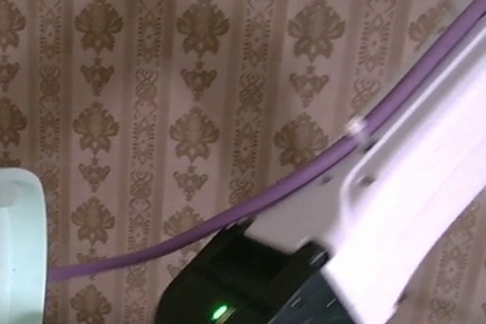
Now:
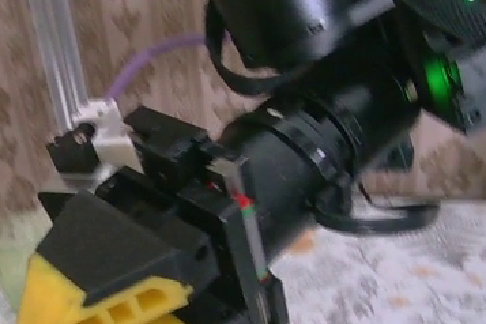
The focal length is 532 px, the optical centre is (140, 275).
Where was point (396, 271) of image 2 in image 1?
out of view
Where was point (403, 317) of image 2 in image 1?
out of view
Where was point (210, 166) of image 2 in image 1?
moved
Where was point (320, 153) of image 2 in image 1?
out of view
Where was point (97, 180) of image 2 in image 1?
out of view
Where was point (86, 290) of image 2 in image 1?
out of view
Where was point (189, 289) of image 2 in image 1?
out of view
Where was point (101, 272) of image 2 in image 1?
out of view
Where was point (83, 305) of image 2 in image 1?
out of view
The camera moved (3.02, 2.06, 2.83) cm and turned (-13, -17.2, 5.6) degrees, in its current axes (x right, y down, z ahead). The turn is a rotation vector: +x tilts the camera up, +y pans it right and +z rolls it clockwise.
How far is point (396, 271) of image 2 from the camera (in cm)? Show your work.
Same point in image 1: out of view, so can't triangulate
Depth by eye ≈ 51.0 cm
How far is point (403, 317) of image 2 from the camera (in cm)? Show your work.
Same point in image 1: out of view, so can't triangulate
Depth by eye ≈ 45.0 cm
